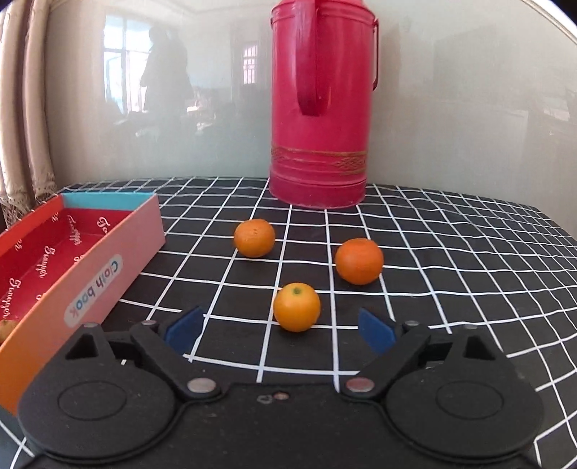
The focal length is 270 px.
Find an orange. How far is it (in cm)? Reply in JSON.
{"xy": [297, 303], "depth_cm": 16.4}
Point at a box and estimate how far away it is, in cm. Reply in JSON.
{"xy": [73, 256], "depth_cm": 23.8}
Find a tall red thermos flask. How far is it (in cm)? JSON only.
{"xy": [325, 70], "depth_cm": 26.1}
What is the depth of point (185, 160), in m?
0.477
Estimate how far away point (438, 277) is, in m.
0.227
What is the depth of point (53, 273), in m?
0.209
